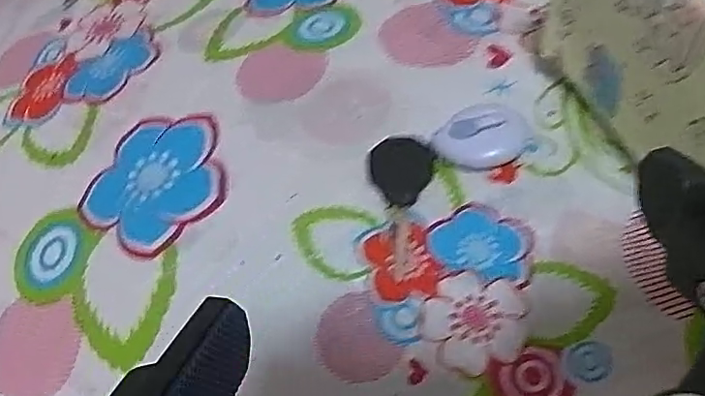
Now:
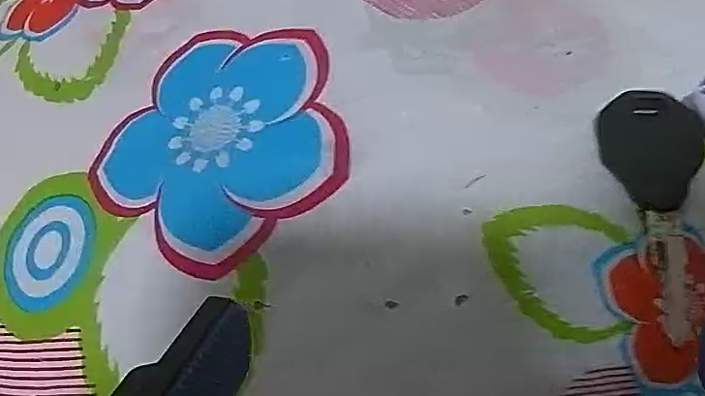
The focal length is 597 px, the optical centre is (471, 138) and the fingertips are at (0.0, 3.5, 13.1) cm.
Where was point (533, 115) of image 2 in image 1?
[333, 156]
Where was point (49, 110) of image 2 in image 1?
[48, 171]
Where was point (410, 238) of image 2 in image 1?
[254, 228]
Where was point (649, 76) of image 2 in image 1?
[410, 125]
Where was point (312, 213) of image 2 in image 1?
[205, 219]
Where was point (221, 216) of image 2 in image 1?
[155, 225]
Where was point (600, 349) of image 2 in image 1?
[353, 283]
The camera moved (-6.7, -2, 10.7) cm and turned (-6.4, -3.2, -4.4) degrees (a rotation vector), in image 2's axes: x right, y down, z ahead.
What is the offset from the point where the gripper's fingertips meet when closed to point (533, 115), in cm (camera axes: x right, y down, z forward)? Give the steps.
In image 1: (333, 156)
Lens distortion: small
Without the rotation = (333, 156) rotated by (6.4, 3.2, 4.4) degrees = (369, 80)
Parallax in x = 369 - 533 = -164 px
Pixels from centre = 369 - 471 = -102 px
Depth = (focal length * move right - pixels from centre * move ahead) / parallax = (597 * (-6.7) - (-102) * 10.7) / (-164) = (-3999.9 - (-1091.4)) / (-164) = -2908.5 / (-164) = 17.7 cm
Right of the camera = (x - centre x) * depth / focal length = (533 - 471) * 17.7 / 597 = 1.8 cm
Down from the camera = (y - centre y) * depth / focal length = (115 - 138) * 17.7 / 597 = -0.7 cm
Offset = (right, down, depth) - fingertips = (1.8, -0.7, 17.7) - (0.0, 3.5, 13.1) = (1.8, -4.2, 4.6) cm
Between the fingers? no
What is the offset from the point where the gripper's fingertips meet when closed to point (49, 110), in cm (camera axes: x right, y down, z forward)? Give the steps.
In image 1: (48, 171)
Lens distortion: too large to triangulate
Estimated depth ≈ 17.8 cm
Right of the camera ≈ -15.4 cm
Down from the camera ≈ -1.0 cm
Offset = (right, down, depth) - fingertips = (-15.4, -1.0, 17.8) - (0.0, 3.5, 13.1) = (-15.4, -4.5, 4.7) cm
Between the fingers? no
